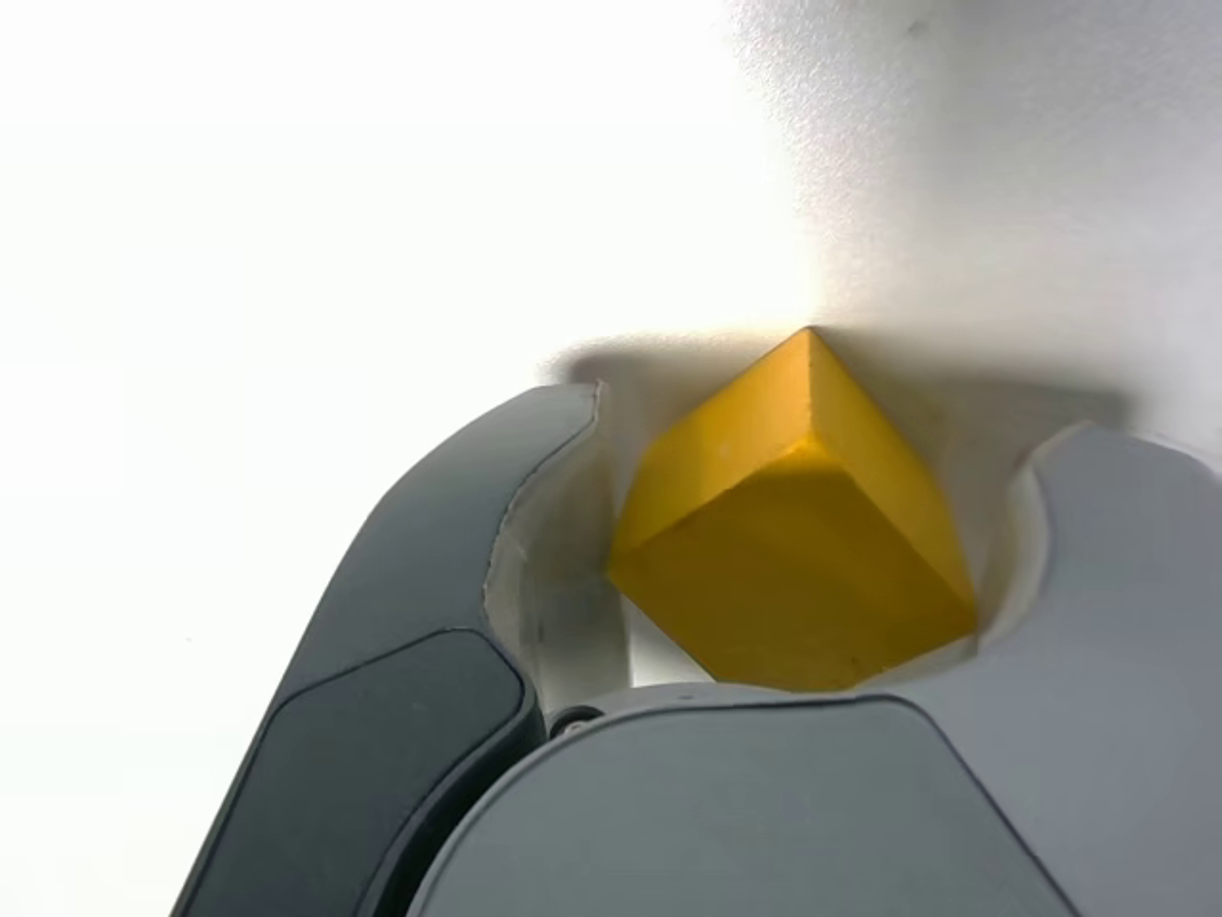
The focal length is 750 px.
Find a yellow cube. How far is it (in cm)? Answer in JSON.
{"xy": [787, 543], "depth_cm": 10.7}
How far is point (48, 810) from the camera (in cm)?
29.8
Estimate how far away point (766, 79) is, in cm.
11.1
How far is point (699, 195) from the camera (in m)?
0.12
